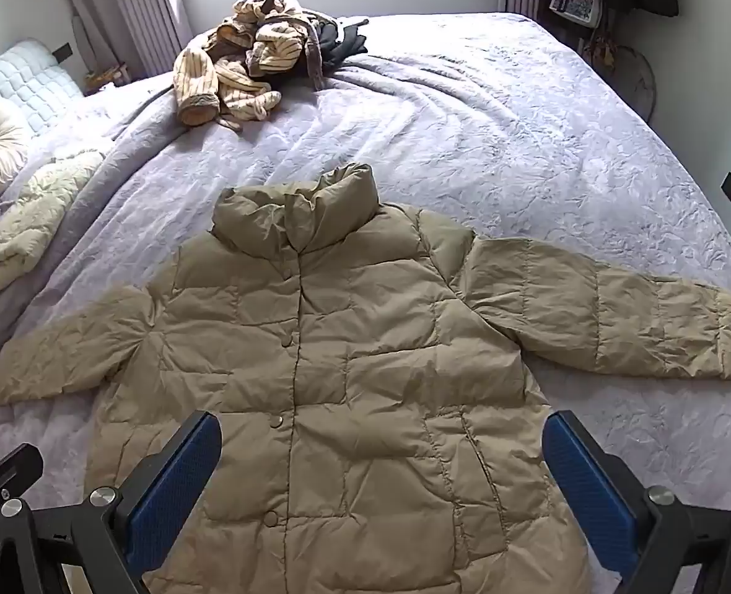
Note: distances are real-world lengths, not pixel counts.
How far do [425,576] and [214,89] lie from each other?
3.366 ft

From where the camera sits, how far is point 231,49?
0.86 m

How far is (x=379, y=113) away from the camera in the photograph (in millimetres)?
732

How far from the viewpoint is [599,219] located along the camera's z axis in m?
0.50

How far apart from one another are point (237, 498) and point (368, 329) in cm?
23.5

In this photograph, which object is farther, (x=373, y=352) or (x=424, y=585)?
(x=373, y=352)

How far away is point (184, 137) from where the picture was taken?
2.716 feet

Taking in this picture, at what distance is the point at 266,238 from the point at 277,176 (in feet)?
0.66

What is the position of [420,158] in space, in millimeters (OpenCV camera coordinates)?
(95, -241, 629)

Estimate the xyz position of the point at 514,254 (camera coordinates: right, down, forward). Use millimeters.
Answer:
(187, -54, 454)

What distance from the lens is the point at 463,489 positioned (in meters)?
0.30

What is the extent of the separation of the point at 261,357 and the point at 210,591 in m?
0.27

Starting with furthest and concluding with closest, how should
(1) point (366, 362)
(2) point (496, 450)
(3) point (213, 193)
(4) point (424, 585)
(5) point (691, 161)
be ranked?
(5) point (691, 161) > (3) point (213, 193) > (1) point (366, 362) > (2) point (496, 450) > (4) point (424, 585)

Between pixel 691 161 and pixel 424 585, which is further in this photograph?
pixel 691 161

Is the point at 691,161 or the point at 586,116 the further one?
the point at 691,161

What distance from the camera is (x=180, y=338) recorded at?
445 mm

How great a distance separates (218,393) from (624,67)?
2158 millimetres

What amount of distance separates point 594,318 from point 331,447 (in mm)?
329

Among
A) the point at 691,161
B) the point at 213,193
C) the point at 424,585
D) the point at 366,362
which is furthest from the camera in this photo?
the point at 691,161

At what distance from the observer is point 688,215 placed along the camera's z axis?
1.520 ft

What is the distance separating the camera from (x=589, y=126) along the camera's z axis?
0.64 meters

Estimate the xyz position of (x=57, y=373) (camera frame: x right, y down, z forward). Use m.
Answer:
(-0.494, 0.118, 0.453)

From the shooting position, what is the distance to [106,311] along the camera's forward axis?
1.616 feet
